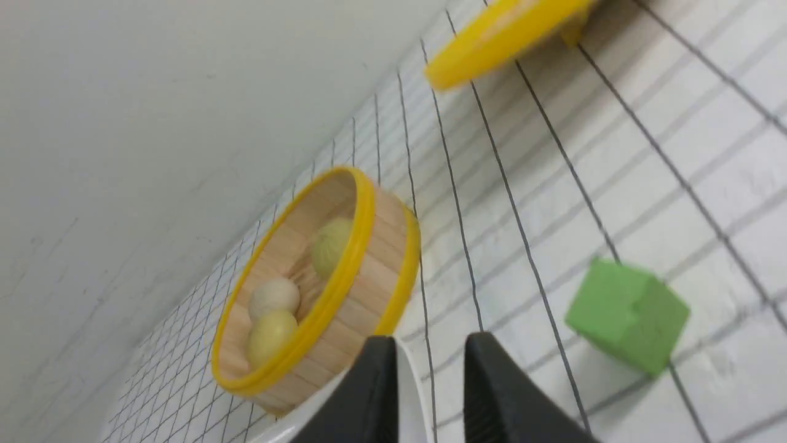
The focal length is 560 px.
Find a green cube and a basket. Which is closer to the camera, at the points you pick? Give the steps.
Green cube: pixel (627, 314), depth ≈ 24.1 cm
Basket: pixel (351, 309), depth ≈ 41.9 cm
Depths: 24.1 < 41.9
Closer to the camera: green cube
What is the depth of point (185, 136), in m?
0.810
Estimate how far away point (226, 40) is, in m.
0.730
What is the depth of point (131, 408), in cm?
88.2
